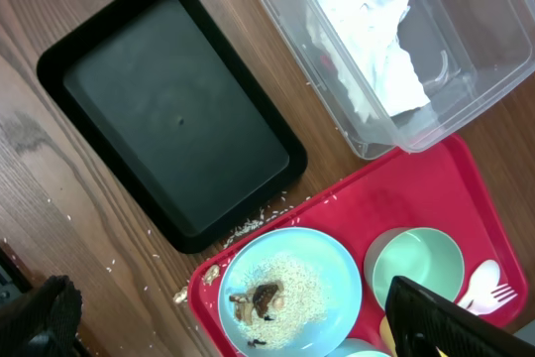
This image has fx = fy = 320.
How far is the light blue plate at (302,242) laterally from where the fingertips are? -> Looks like 89 mm to the right.
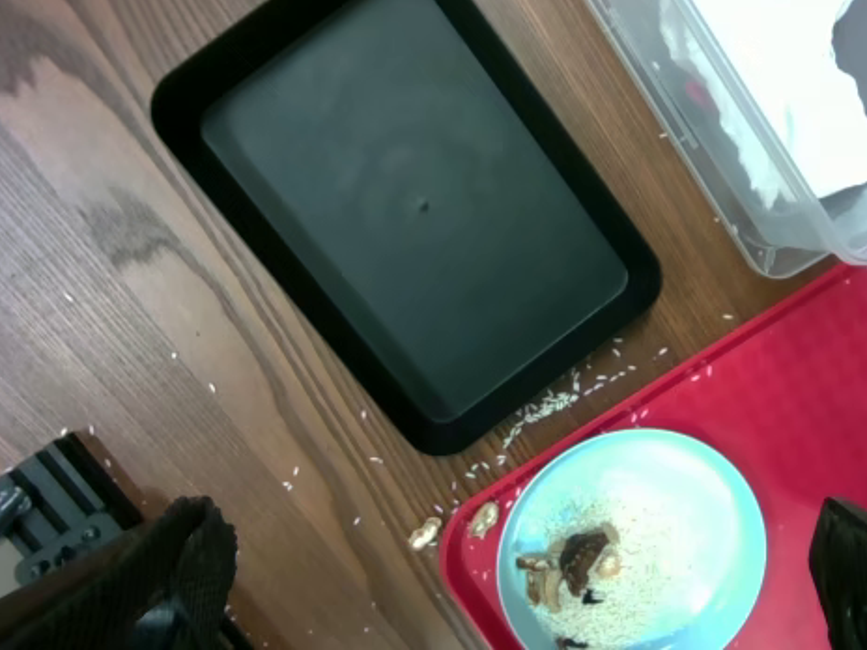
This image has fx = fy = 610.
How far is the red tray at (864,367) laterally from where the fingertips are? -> Looks like 244 mm to the right.
